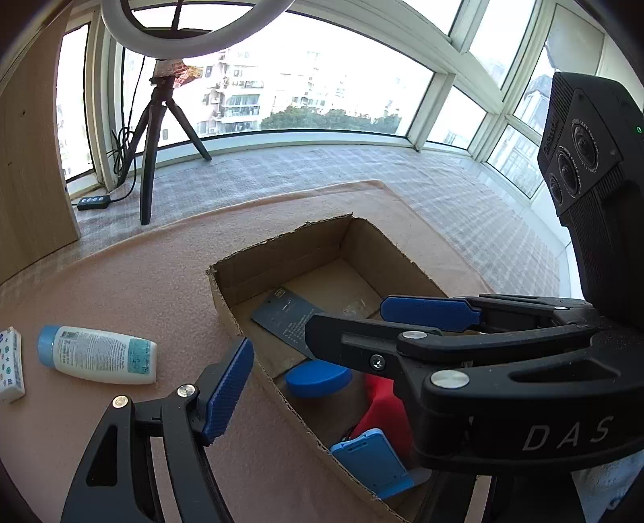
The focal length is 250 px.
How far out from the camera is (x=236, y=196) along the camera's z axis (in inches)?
13.24

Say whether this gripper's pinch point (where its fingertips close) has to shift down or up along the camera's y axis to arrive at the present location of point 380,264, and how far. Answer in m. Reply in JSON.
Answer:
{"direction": "up", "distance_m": 0.045}

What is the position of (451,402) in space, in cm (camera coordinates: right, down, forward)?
(2.2, 2.2, 3.5)

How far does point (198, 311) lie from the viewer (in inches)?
8.40

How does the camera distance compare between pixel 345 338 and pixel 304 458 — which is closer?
pixel 345 338

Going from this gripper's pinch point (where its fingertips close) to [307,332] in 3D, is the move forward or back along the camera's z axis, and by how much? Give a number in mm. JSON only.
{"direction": "back", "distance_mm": 32}

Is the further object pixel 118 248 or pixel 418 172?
pixel 418 172

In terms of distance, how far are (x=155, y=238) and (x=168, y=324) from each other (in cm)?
12.3

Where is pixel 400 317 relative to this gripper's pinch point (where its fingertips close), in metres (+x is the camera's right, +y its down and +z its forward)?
(0.045, -0.009, 0.008)

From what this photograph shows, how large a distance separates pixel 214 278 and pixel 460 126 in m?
1.27

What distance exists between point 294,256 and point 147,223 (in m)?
0.21

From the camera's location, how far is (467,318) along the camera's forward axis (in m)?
0.11

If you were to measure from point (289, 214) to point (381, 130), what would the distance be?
1.845 feet

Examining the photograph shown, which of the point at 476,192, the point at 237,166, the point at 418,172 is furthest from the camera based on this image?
the point at 476,192

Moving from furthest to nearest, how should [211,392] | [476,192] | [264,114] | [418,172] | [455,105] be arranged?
1. [455,105]
2. [476,192]
3. [418,172]
4. [264,114]
5. [211,392]

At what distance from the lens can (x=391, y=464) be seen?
0.429ft

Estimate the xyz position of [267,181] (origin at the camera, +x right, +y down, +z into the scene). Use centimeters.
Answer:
(-9.2, -15.4, 38.5)

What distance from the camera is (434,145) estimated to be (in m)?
0.87

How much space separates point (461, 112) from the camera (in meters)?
0.82

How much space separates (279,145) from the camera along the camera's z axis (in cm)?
48.5

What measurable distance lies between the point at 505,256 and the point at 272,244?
21.24 inches

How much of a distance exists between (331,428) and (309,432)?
69 mm

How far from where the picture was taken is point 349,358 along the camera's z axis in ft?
0.26

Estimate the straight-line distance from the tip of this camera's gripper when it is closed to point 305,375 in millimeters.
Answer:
60

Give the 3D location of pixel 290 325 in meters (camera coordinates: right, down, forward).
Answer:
(-0.030, 0.047, 0.222)

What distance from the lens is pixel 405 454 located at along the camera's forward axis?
136 mm

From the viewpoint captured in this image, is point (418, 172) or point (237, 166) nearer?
point (237, 166)
